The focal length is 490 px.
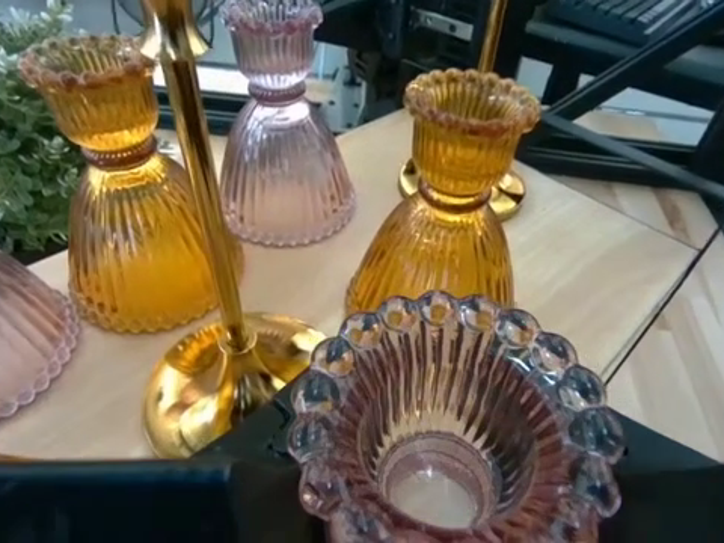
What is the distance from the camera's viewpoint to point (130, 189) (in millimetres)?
169

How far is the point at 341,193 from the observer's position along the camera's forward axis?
231 mm

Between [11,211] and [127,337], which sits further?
[11,211]

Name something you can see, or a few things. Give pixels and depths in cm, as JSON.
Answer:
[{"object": "pink holder", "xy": [453, 415], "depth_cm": 8.6}]

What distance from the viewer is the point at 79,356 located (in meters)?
0.174

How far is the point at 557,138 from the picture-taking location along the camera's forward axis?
541 mm

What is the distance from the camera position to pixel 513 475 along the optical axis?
81 millimetres

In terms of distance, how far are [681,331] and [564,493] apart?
40.0 cm

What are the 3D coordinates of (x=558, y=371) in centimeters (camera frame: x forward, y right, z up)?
(7.4, 3.0, -1.5)

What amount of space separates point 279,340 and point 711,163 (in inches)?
21.76

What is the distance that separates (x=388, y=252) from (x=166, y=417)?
0.089 meters

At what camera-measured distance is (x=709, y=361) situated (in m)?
0.368

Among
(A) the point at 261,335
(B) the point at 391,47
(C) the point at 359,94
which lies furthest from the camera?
(C) the point at 359,94

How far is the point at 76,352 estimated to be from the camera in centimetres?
17.6

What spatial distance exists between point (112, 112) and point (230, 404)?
94mm

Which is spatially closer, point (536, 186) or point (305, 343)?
point (305, 343)

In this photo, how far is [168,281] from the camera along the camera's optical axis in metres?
0.180

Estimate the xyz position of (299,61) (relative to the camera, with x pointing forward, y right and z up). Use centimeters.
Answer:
(19.4, -2.5, 8.3)
